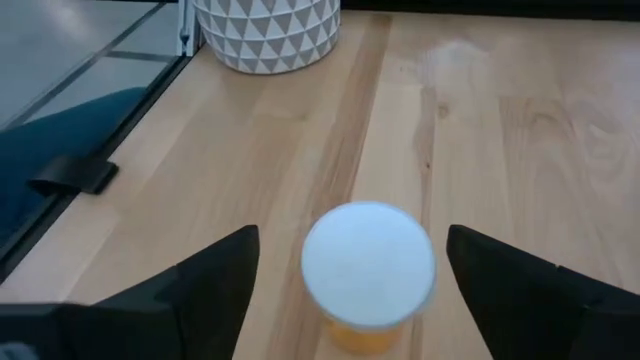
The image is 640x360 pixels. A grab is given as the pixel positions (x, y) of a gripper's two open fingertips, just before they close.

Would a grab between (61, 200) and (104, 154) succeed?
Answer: Yes

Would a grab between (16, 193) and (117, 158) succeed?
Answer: No

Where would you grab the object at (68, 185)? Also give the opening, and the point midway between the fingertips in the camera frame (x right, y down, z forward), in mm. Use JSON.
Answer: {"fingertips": [[51, 202], [94, 151]], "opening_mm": 48, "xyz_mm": [-176, -5, 229]}

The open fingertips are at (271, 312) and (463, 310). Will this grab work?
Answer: Yes

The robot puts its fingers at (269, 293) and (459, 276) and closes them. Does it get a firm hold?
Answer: Yes

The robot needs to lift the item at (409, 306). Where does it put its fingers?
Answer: [[285, 278], [451, 299]]

